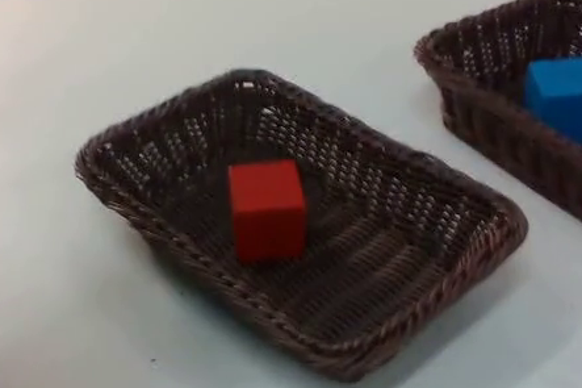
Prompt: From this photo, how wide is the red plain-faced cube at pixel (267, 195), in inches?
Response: 1.9 in.

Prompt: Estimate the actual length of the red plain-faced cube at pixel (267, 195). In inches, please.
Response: 2.8 in.

